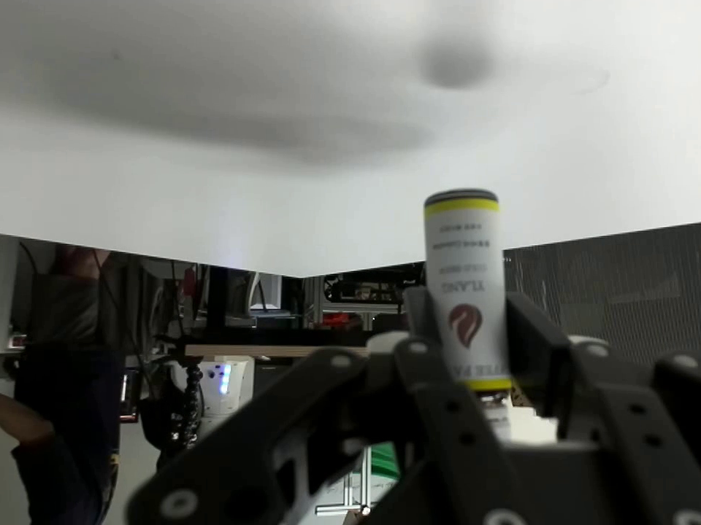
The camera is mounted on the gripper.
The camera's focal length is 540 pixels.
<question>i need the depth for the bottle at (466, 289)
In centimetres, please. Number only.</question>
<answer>15.0</answer>
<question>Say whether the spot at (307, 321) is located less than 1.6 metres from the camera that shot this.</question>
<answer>No</answer>
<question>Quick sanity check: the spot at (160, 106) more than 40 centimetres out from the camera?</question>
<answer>No</answer>
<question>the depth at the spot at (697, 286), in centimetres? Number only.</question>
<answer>40.9</answer>
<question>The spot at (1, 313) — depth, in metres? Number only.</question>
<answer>1.589</answer>
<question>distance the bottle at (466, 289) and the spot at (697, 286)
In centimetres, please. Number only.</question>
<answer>35.3</answer>
